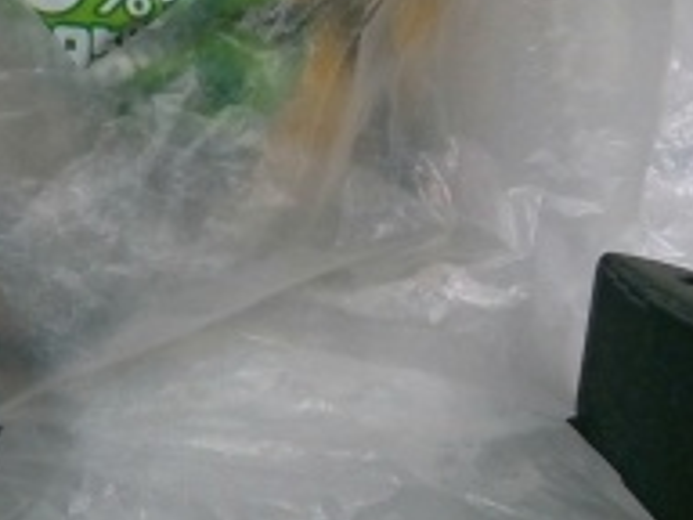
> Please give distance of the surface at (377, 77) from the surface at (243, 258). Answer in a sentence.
The actual distance between the surface at (377, 77) and the surface at (243, 258) is close to 3.7 centimetres.
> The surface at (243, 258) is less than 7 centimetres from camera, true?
No
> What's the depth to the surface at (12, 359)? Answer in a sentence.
Along the camera's viewing axis, the surface at (12, 359) is 10.4 centimetres out.
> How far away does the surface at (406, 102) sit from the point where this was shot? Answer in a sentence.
Along the camera's viewing axis, the surface at (406, 102) is 13.2 centimetres out.
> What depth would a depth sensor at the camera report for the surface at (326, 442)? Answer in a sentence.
The z-distance from the camera to the surface at (326, 442) is 11.2 centimetres.
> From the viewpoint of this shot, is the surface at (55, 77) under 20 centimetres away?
Yes
